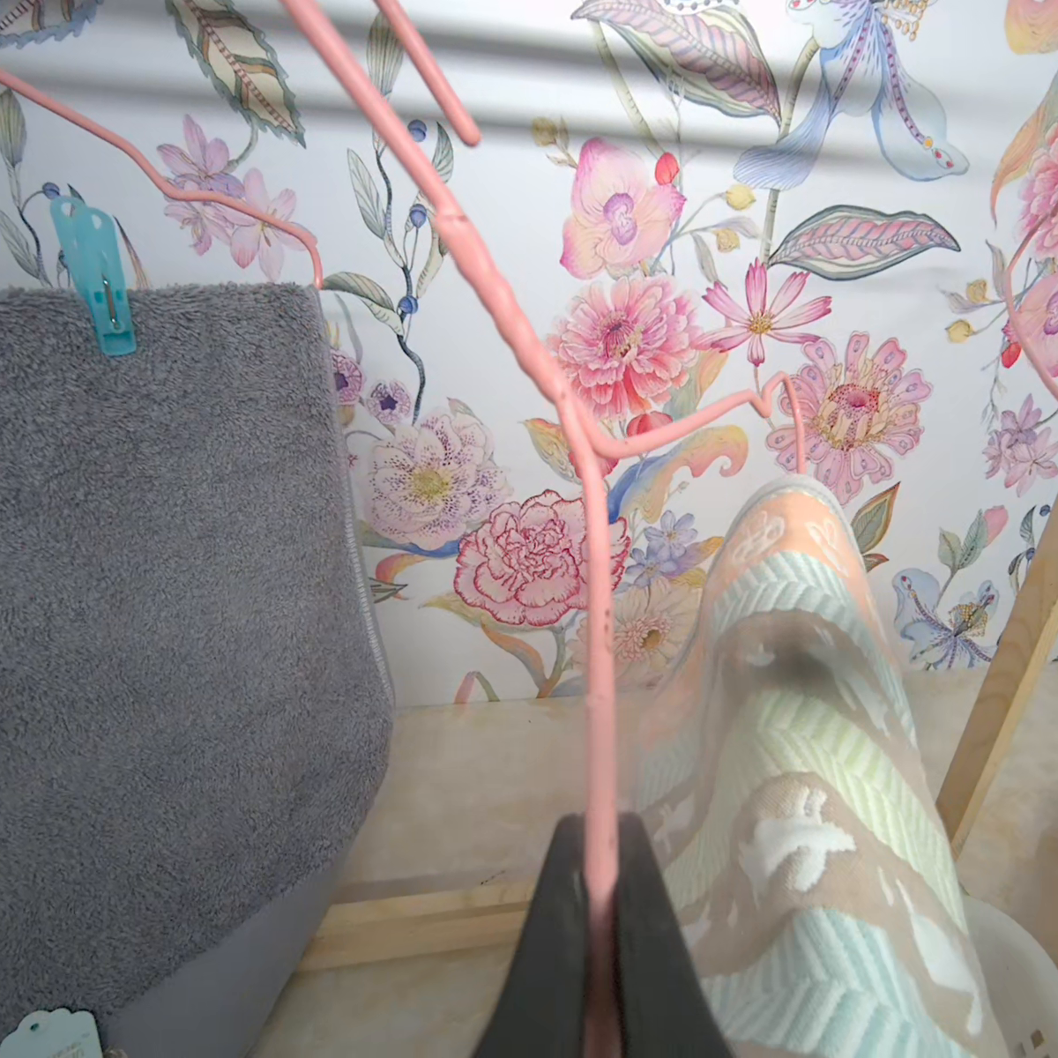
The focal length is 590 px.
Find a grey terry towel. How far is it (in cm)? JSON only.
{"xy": [40, 596], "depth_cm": 25.3}
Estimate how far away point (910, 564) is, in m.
0.614
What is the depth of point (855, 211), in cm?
46.2
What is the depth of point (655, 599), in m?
0.577
